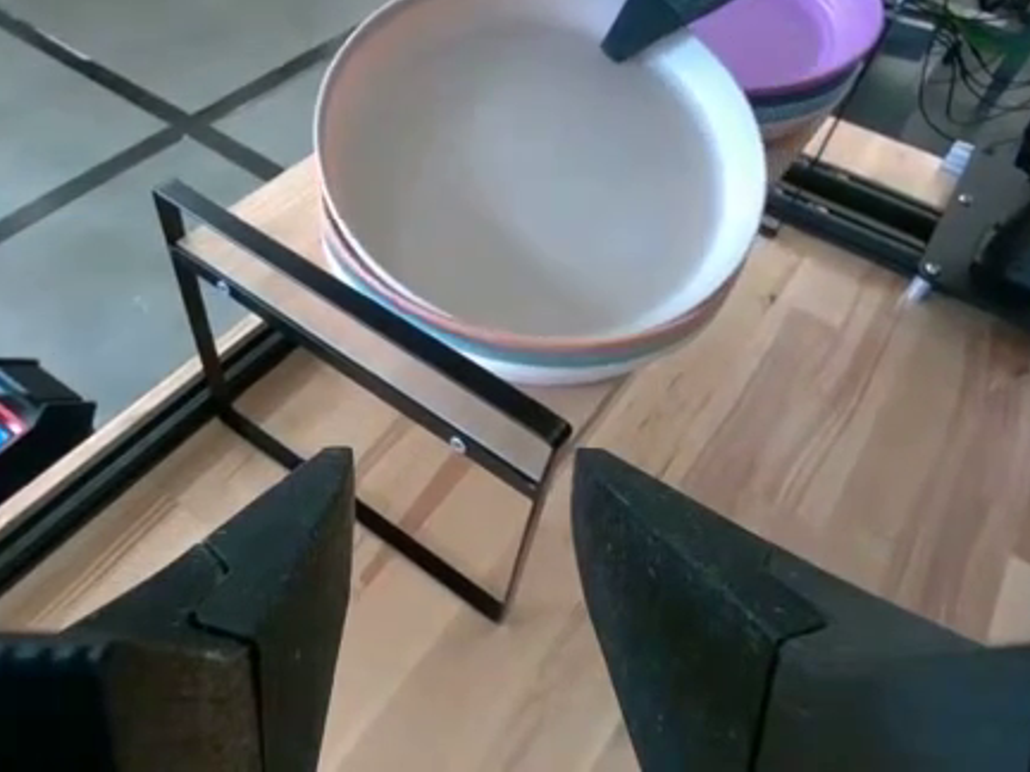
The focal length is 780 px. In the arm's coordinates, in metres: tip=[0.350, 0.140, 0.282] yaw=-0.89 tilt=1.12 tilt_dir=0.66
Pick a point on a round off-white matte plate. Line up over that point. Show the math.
Round off-white matte plate: at (542, 153)
Spot straight below the gripper: below the picture
Error right in the picture: about 0.055 m
Error up in the picture: about 0.240 m
Picture right, in the arm's axes = (cos(yaw), sin(yaw)) = (cos(-0.89), sin(-0.89)) = (0.629, -0.777)
Picture up, in the arm's axes = (-sin(yaw), cos(yaw)) = (0.777, 0.629)
Move = error right * picture right + error up * picture up = 0.055 * (0.629, -0.777) + 0.240 * (0.777, 0.629) = (0.221, 0.108) m
Goal = tip + move = (0.350, 0.140) + (0.221, 0.108) = (0.571, 0.248) m
Distance to move = sqrt(0.221^2 + 0.108^2) = 0.246 m
Already lined up (within 0.02 m)? 0.246 >= 0.02, so no
